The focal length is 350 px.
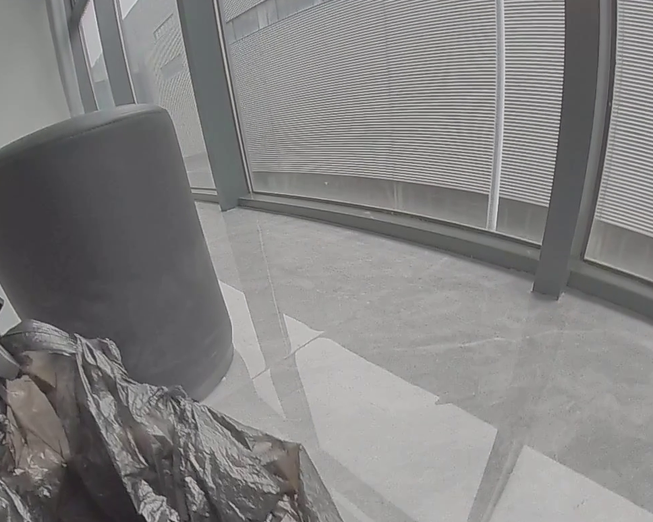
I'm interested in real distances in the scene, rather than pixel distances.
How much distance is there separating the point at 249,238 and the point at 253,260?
0.771 feet

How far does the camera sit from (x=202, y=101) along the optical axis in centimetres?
152.5

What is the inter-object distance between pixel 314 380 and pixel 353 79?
3.039ft

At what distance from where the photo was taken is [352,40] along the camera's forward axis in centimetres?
101.5

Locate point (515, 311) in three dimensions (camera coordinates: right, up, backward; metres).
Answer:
(0.390, -0.089, -0.660)

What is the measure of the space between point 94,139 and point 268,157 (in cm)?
123.6

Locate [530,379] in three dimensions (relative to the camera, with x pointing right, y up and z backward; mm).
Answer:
(328, -173, -480)

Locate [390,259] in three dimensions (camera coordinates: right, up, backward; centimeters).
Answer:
(17.3, 0.6, -95.5)

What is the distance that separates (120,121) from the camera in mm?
379

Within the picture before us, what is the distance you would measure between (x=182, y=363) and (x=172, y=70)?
1.955 metres

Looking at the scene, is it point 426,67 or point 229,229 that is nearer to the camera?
point 426,67

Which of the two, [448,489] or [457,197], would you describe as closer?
[448,489]

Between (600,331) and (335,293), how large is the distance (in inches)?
22.64

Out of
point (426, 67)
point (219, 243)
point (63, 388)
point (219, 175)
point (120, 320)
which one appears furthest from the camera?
point (219, 175)

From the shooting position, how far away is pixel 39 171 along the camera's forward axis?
32.4 centimetres

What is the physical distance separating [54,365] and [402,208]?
105.5 cm

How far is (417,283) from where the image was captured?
815 mm

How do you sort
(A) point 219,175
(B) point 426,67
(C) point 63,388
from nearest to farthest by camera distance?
(C) point 63,388, (B) point 426,67, (A) point 219,175

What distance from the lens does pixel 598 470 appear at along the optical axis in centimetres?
31.1

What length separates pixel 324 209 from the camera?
129.6 cm

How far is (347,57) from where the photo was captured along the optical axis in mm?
1055

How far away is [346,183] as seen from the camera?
126.1 centimetres

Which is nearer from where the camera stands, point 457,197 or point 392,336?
point 392,336
